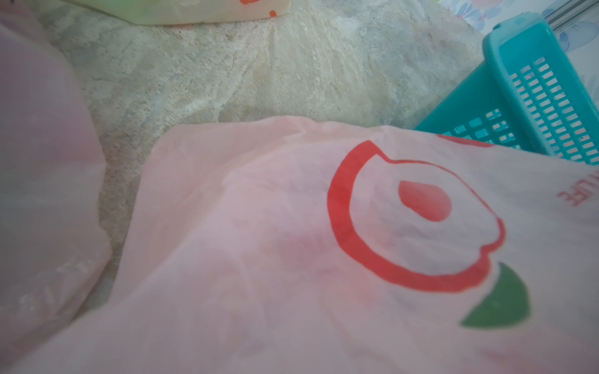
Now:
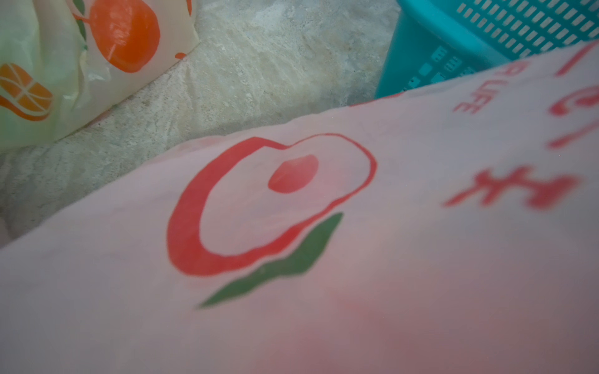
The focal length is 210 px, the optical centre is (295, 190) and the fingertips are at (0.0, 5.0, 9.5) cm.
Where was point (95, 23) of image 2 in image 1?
out of view
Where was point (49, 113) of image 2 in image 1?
out of view
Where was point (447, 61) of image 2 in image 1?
[497, 122]
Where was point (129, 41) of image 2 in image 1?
out of view
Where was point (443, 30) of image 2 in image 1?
[511, 96]
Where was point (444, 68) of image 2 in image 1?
[491, 127]
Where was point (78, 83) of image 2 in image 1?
out of view
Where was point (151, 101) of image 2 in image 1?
[234, 38]
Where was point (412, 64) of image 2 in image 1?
[466, 115]
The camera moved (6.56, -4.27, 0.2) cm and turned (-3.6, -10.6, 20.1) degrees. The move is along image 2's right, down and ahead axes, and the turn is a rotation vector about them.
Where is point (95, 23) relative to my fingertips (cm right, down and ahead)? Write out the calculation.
Same point in image 1: out of view, so can't triangulate
Depth ≈ 13.4 cm
Right of the camera ≈ -12.8 cm
Down from the camera ≈ -10.0 cm
Offset = (right, down, depth) − fingertips = (-12.8, -10.0, 13.4) − (0.0, 5.0, 9.5) = (-12.8, -15.0, 3.9) cm
Between the fingers? no
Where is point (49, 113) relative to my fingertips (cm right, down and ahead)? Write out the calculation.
Same point in image 1: out of view, so can't triangulate
Depth ≈ 13.5 cm
Right of the camera ≈ -15.9 cm
Down from the camera ≈ -4.6 cm
Offset = (right, down, depth) − fingertips = (-15.9, -4.6, 13.5) − (0.0, 5.0, 9.5) = (-15.9, -9.6, 4.0) cm
Between the fingers? no
